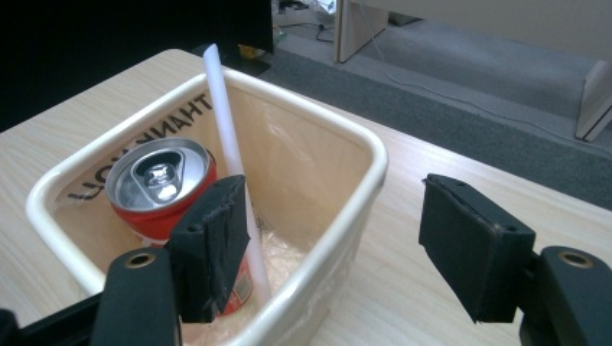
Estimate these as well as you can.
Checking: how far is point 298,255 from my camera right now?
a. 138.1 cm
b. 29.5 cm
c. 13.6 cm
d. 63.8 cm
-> b
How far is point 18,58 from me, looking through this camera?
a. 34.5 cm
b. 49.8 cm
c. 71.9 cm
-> c
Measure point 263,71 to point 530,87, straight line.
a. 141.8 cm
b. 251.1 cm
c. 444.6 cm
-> a
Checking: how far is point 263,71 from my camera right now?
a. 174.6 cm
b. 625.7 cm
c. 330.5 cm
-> a
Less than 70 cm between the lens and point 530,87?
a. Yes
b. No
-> b
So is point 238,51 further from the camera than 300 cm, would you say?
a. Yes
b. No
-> b
